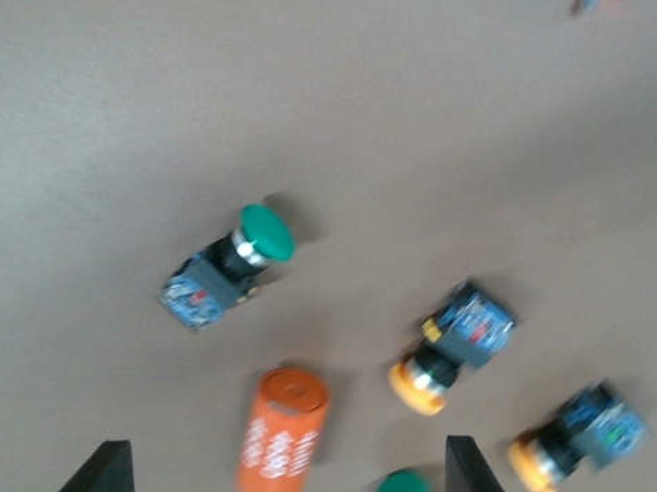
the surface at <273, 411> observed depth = 32 cm
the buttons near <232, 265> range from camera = 30 cm
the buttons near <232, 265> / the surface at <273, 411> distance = 9 cm
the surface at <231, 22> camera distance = 28 cm
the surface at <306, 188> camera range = 31 cm
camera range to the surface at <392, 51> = 28 cm
